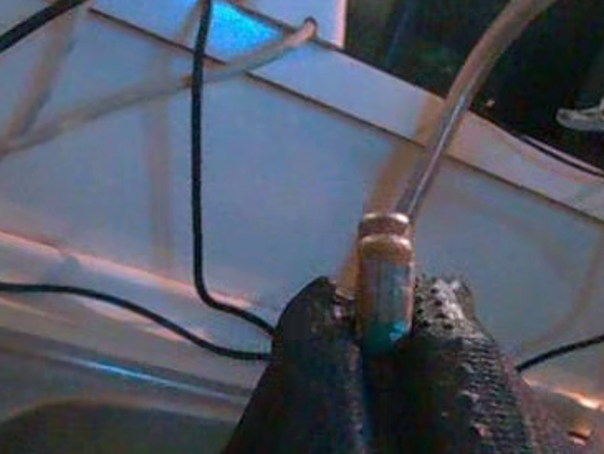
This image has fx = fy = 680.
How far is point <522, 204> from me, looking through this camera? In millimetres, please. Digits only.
533
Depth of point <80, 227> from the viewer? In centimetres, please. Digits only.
46.1
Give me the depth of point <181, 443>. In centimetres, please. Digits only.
41.5
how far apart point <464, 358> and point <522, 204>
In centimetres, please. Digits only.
48.8
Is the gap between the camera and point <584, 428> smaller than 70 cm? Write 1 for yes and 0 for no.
1
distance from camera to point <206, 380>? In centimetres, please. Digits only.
45.2
